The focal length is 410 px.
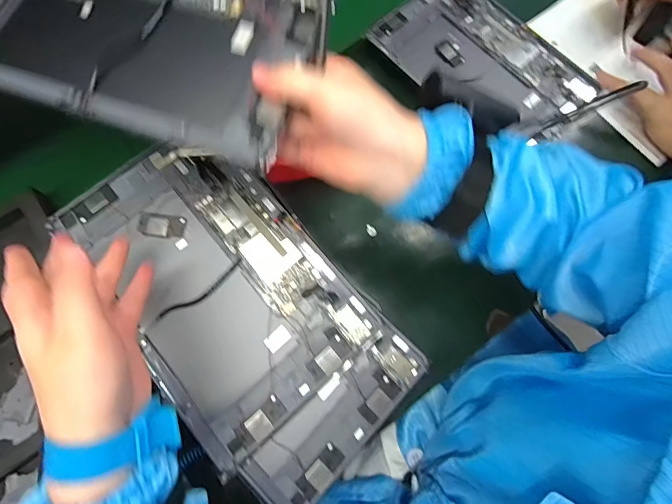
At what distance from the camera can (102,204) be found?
1.144ft

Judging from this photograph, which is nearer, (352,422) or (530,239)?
(530,239)

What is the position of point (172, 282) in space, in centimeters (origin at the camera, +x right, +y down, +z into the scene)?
(-14.0, 2.5, 34.5)

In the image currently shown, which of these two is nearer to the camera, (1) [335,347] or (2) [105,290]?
(2) [105,290]

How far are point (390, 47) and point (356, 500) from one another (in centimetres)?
52.5

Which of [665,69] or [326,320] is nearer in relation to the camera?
[326,320]

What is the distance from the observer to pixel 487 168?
27.0 cm

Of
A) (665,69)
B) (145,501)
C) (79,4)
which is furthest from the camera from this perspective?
(665,69)

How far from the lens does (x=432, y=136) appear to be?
25.7cm

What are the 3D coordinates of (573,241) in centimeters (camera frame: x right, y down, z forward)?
(16.3, -0.8, 29.2)

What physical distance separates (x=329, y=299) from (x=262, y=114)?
0.164 meters

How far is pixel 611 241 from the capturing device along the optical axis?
27.8 centimetres

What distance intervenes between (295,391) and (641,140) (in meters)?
0.508

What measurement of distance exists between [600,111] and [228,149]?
1.646ft

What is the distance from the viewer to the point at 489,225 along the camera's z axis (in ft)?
0.920

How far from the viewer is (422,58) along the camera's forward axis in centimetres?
50.0

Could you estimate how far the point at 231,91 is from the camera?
0.855 ft

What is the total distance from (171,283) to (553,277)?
0.303 metres

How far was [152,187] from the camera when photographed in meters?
0.356

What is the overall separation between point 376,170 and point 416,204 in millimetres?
36

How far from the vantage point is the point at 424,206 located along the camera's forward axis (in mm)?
274

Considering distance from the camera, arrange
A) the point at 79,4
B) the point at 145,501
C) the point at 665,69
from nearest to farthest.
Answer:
the point at 145,501 < the point at 79,4 < the point at 665,69

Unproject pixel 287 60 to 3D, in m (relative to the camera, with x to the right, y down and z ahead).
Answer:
(-0.033, -0.130, 0.267)
